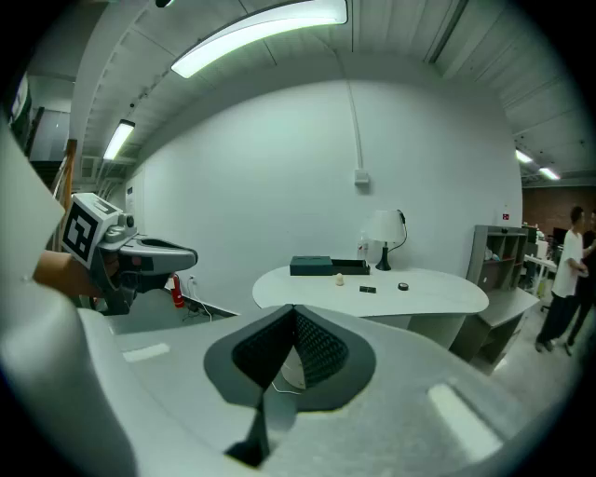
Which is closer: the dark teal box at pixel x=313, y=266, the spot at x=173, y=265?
the spot at x=173, y=265

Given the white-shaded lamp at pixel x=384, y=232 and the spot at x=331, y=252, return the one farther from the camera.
the spot at x=331, y=252

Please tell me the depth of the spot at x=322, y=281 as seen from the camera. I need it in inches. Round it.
around 28 in

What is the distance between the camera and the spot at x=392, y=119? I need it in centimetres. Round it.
around 70 cm

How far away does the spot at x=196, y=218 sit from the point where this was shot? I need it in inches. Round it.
around 50 in

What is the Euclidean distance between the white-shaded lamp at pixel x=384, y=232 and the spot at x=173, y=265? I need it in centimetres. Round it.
around 85 cm

